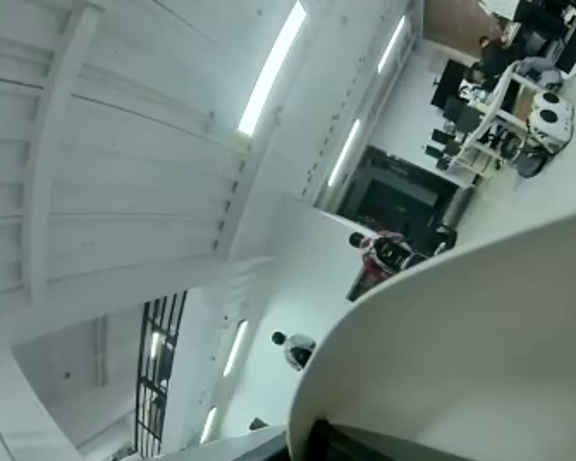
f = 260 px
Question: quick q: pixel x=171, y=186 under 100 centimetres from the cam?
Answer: no

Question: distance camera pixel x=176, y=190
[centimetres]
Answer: 228.7 centimetres

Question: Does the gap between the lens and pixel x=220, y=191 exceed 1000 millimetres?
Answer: yes

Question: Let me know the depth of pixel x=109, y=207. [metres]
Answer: 1.781 metres

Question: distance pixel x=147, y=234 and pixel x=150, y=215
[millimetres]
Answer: 171 millimetres

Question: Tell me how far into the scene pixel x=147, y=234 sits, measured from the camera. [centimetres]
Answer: 218.0 centimetres

